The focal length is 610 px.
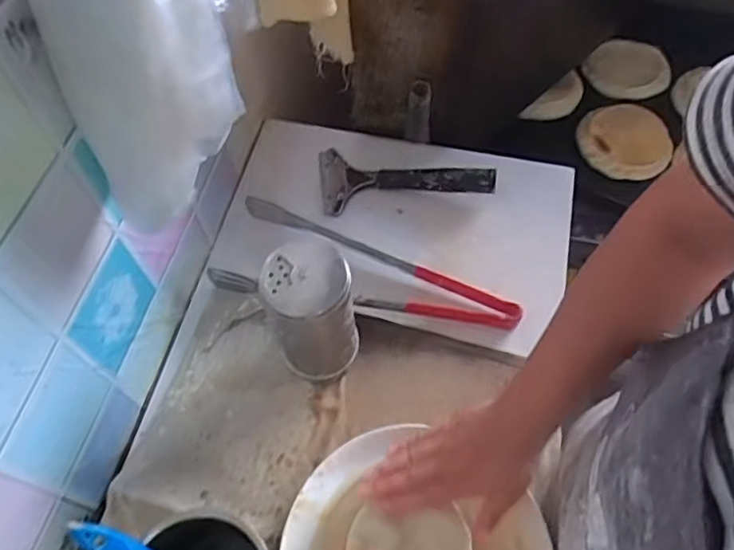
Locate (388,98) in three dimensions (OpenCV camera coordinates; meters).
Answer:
(0.027, -0.221, 0.761)

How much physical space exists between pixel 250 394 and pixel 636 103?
755mm

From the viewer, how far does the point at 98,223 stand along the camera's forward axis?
49.2 centimetres

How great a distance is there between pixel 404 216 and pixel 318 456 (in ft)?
0.987

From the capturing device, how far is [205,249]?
0.707 m

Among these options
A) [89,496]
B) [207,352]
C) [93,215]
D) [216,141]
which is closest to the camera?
[216,141]

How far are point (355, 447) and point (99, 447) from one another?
0.236m

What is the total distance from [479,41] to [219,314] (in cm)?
43.4

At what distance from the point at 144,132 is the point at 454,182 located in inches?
15.98

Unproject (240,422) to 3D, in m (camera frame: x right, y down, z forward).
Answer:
(-0.127, 0.148, 0.611)

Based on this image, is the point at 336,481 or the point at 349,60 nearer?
the point at 336,481

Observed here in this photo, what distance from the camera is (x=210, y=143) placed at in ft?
1.416

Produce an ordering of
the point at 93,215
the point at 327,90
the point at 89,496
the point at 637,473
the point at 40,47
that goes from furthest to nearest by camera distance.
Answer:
the point at 327,90 → the point at 89,496 → the point at 93,215 → the point at 40,47 → the point at 637,473

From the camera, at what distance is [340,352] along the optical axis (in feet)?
1.870

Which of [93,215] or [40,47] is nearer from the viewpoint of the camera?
[40,47]

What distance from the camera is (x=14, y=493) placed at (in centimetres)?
44.9

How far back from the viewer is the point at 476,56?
0.747 metres

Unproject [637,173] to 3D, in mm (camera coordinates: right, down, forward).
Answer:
(392, -147, 882)

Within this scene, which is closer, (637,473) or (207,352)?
(637,473)

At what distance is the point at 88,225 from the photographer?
478 mm

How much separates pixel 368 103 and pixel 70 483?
53.4 centimetres

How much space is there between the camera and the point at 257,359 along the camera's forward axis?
641mm

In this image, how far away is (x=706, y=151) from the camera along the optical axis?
0.296m
